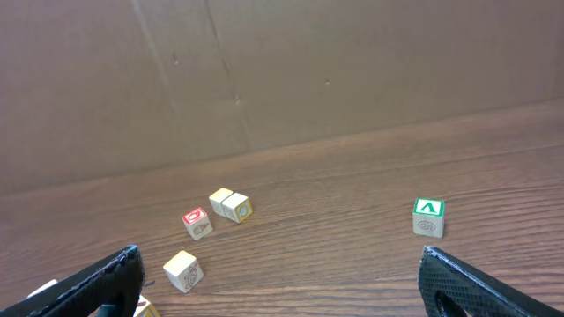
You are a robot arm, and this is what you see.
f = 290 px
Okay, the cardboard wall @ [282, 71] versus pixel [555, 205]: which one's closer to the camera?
Pixel [555, 205] is closer to the camera.

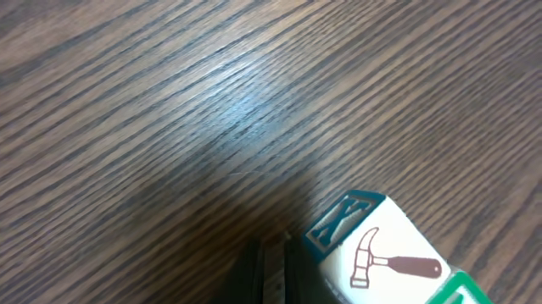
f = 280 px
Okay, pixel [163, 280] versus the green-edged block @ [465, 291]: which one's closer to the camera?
The green-edged block @ [465, 291] is closer to the camera.

